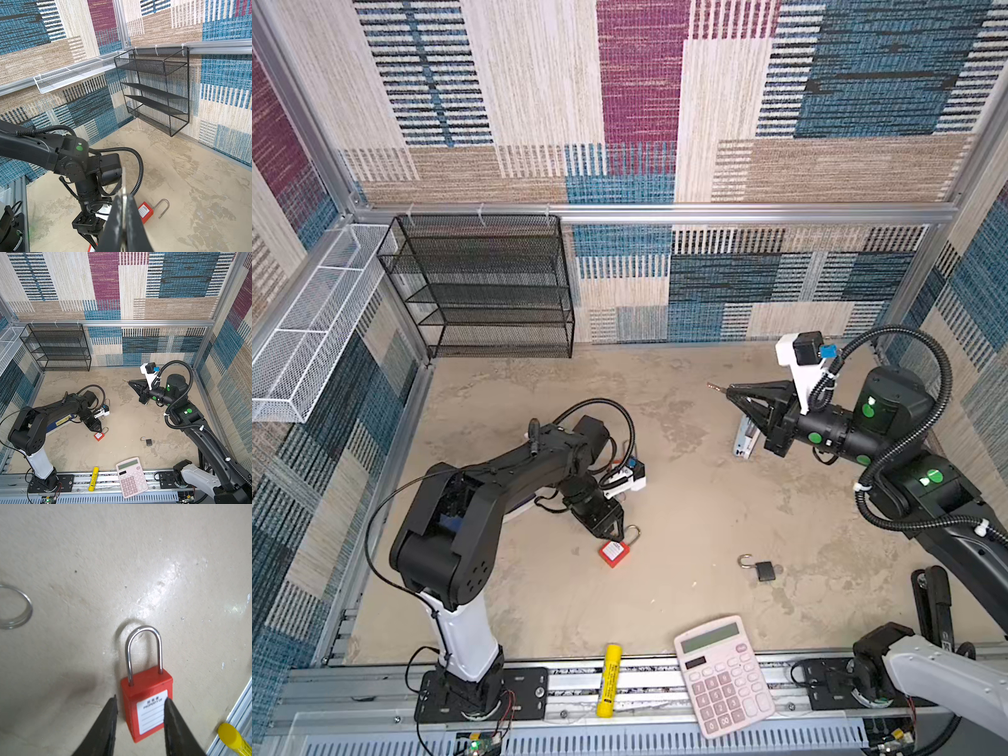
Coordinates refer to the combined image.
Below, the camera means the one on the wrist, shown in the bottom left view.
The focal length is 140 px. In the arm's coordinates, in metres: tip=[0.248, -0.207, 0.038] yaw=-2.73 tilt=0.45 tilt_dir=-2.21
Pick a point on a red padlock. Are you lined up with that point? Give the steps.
Red padlock: pixel (147, 700)
Going straight down, the gripper lands at: (135, 698)
Gap right in the picture ≈ 0.010 m
Gap up in the picture ≈ -0.004 m
Picture right, in the arm's axes = (cos(yaw), sin(yaw)) = (cos(-2.73), sin(-2.73)) = (-0.916, -0.400)
Picture up, in the arm's axes = (-sin(yaw), cos(yaw)) = (0.400, -0.916)
Move = gap right × picture right + gap up × picture up = 0.010 × (-0.916, -0.400) + (-0.004) × (0.400, -0.916) = (-0.011, 0.000) m
Target = tip + move = (0.248, -0.207) + (-0.011, 0.000) = (0.237, -0.207) m
Length of the move = √((-0.011)² + 0.000²) = 0.011 m
Lined up (within 0.02 m)? 0.011 < 0.02, so yes
